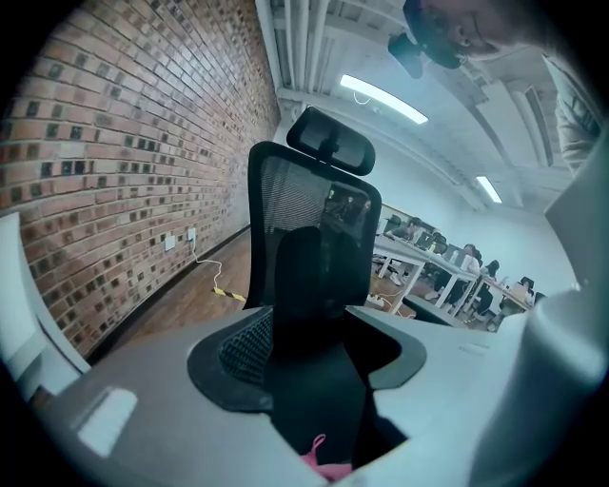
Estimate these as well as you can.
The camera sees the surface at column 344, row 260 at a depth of 0.461 m.
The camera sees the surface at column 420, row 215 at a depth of 2.865 m.
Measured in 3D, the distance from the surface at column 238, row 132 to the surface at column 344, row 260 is 1.605 m.
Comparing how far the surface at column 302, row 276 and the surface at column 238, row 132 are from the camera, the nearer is the surface at column 302, row 276.
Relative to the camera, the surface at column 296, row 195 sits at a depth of 0.398 m.
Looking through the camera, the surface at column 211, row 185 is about 1.124 m away.
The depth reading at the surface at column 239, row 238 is 2.142 m.
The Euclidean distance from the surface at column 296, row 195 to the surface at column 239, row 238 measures 2.016 m.
